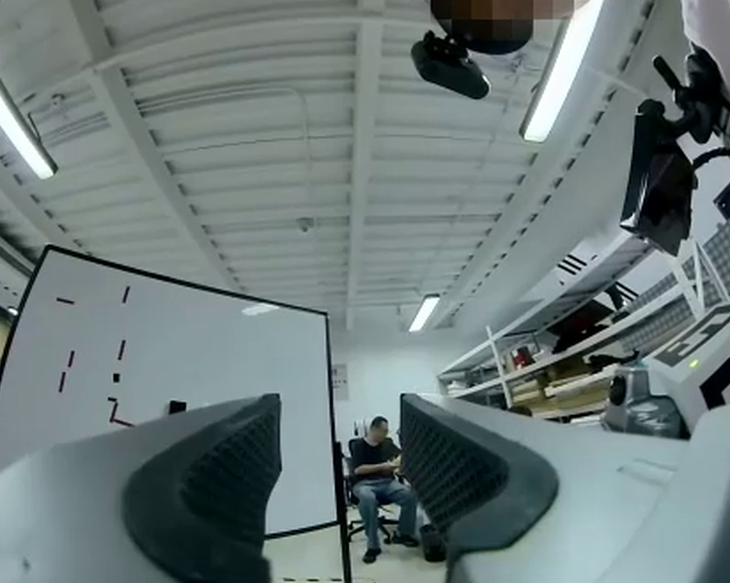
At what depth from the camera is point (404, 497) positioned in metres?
2.297

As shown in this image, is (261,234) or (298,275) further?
(298,275)

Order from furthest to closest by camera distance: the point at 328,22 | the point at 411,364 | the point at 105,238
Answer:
the point at 411,364 → the point at 105,238 → the point at 328,22

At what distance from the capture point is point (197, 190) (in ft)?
6.191

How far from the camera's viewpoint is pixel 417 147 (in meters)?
1.849

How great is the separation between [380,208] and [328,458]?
80.27 inches

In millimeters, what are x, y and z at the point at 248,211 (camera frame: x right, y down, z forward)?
(-1048, -720, 2218)

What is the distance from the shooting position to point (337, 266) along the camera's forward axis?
3.217 meters

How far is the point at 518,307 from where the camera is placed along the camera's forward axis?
13.444ft

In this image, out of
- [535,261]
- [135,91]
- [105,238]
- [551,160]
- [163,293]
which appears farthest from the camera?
[535,261]

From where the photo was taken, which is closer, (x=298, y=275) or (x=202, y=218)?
(x=202, y=218)

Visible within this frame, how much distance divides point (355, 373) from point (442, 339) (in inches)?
70.77

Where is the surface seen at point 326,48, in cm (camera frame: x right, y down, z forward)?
(-18.6, -136.0, 115.2)

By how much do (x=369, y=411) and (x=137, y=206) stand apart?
399.2 cm

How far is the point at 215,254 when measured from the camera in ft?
8.509

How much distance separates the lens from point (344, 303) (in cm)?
420.1

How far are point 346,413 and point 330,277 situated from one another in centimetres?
208.8

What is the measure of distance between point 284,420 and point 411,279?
3.022 m

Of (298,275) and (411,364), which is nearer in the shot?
(298,275)

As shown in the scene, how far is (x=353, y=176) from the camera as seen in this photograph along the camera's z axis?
188.6cm

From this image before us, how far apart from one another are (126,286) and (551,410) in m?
2.924

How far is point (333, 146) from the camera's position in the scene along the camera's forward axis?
175.6 centimetres

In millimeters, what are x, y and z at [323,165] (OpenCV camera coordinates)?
(-309, -963, 1893)
